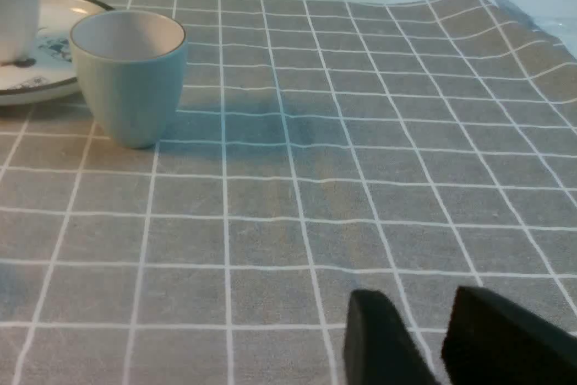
- need width of the cup seen at x=128, y=76
[cm] No need to be exact.
- 7 cm
